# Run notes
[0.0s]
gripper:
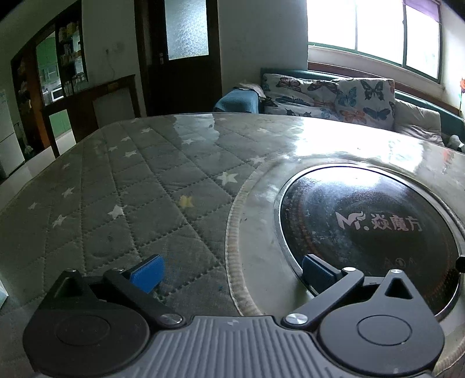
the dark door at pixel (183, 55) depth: 191.9 centimeters
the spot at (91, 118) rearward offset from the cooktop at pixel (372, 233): 185.8 centimeters
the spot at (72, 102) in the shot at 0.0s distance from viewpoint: 135.2 centimeters
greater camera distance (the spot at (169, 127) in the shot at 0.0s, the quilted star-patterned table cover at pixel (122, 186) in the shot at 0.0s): the spot at (169, 127) in the shot at 0.0s
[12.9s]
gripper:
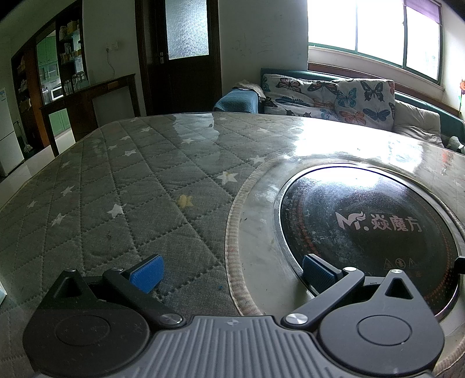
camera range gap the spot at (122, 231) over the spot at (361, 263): 3.1 centimeters
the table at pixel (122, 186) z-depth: 23.7 centimeters
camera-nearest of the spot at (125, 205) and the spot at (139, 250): the spot at (139, 250)
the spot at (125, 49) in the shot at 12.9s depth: 160.9 centimeters
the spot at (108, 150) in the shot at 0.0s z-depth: 34.1 centimeters
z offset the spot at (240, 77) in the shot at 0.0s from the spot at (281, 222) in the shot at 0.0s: 148.7 centimeters
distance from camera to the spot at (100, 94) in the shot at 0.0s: 144.1 centimeters
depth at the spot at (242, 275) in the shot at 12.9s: 14.4 centimeters
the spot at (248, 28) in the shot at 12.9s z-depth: 140.8 centimeters
